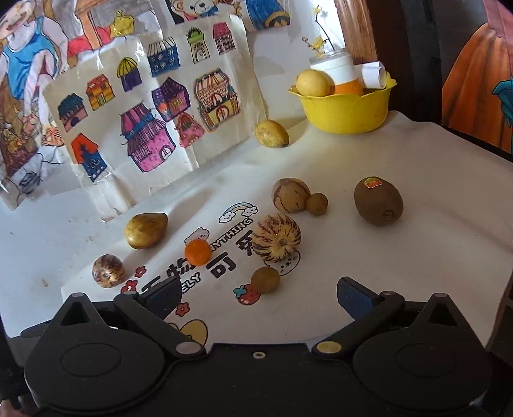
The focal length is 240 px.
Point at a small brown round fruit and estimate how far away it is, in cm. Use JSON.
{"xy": [265, 280], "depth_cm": 23.4}
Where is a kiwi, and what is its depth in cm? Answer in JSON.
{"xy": [378, 200], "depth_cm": 23.8}
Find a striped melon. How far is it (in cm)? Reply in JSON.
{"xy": [276, 238], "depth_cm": 24.2}
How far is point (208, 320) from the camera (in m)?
0.238
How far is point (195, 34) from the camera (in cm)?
30.5
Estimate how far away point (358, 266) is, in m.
0.234
